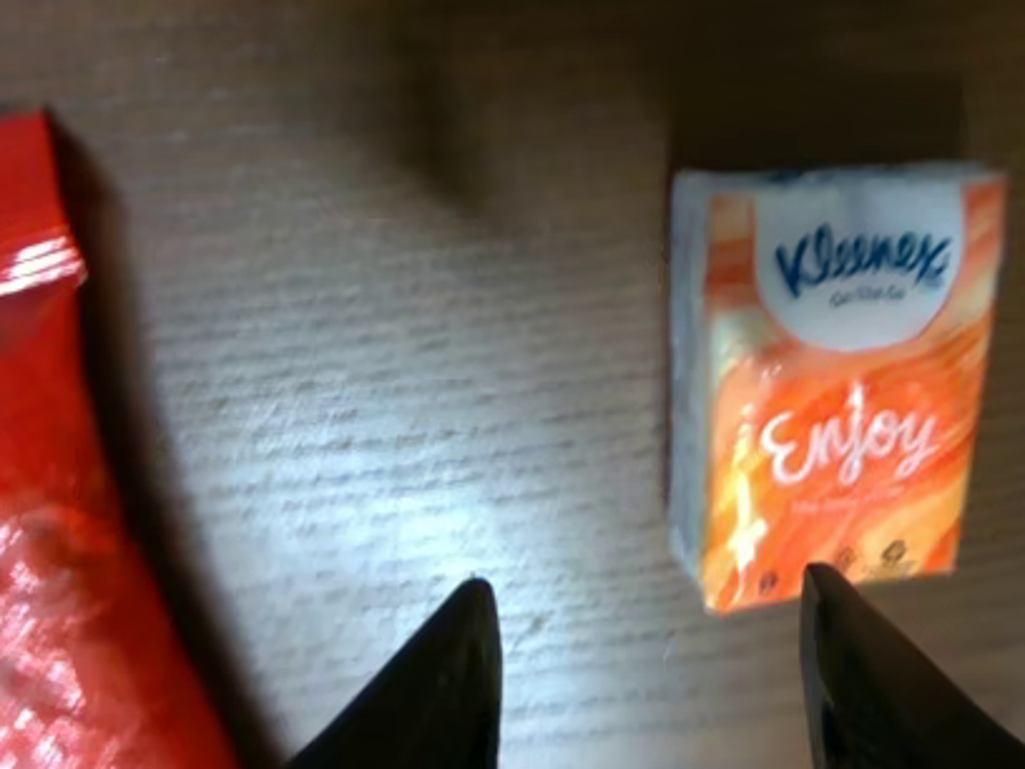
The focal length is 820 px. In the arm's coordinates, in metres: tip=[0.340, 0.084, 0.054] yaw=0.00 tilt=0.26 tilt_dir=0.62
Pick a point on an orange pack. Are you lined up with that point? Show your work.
Orange pack: pixel (835, 262)
Going straight down, the gripper lands at: (560, 433)
Error right in the image: about 0.037 m
Error up in the image: about 0.038 m
Image right, in the arm's axes = (cos(yaw), sin(yaw)) = (cos(0.00), sin(0.00)) = (1.000, 0.000)
Image up, in the arm's axes = (-sin(yaw), cos(yaw)) = (0.000, 1.000)
Move = error right * image right + error up * image up = 0.037 * (1.000, 0.000) + 0.038 * (0.000, 1.000) = (0.037, 0.038) m
New position = tip + move = (0.340, 0.084) + (0.037, 0.038) = (0.377, 0.122) m
Length of the move = sqrt(0.037^2 + 0.038^2) = 0.053 m
Lined up (within 0.02 m)? 0.053 >= 0.02, so no
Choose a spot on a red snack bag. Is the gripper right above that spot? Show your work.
Red snack bag: pixel (16, 679)
Going straight down, the gripper lands at: (560, 433)
Error right in the image: about -0.086 m
Error up in the image: about -0.023 m
Image right, in the arm's axes = (cos(yaw), sin(yaw)) = (cos(0.00), sin(0.00)) = (1.000, 0.000)
Image up, in the arm's axes = (-sin(yaw), cos(yaw)) = (0.000, 1.000)
Move = error right * image right + error up * image up = -0.086 * (1.000, 0.000) + (-0.023) * (0.000, 1.000) = (-0.086, -0.023) m
New position = tip + move = (0.340, 0.084) + (-0.086, -0.023) = (0.254, 0.061) m
Length of the move = sqrt((-0.086)^2 + (-0.023)^2) = 0.089 m
Lined up (within 0.02 m)? 0.089 >= 0.02, so no
